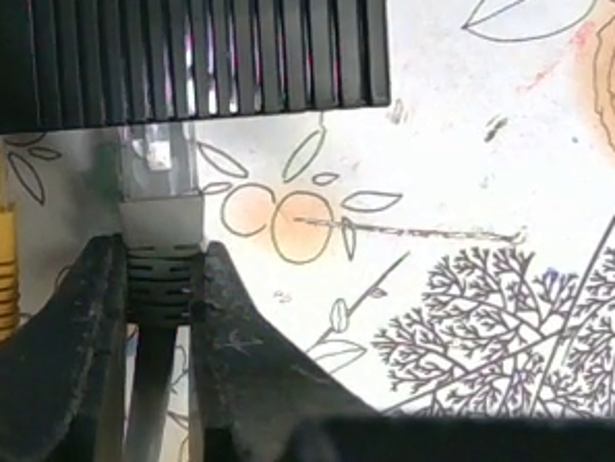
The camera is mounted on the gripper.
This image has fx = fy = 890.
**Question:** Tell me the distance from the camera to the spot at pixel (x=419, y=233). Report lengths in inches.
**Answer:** As far as I can tell, the spot at pixel (x=419, y=233) is 6.5 in from the camera.

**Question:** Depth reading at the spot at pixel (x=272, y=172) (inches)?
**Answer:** From the viewpoint of this photo, the spot at pixel (x=272, y=172) is 6.1 in away.

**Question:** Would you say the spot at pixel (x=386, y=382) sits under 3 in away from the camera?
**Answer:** no

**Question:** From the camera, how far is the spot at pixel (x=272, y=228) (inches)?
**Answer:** The spot at pixel (x=272, y=228) is at a depth of 6.2 in.

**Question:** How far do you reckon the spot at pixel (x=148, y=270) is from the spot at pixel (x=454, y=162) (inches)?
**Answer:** The vector from the spot at pixel (x=148, y=270) to the spot at pixel (x=454, y=162) has a length of 2.4 in.

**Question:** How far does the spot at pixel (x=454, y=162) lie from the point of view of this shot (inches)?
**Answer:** The distance from the camera to the spot at pixel (x=454, y=162) comes out to 6.5 in.

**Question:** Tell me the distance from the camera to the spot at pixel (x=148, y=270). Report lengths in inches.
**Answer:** The distance from the camera to the spot at pixel (x=148, y=270) comes out to 5.3 in.

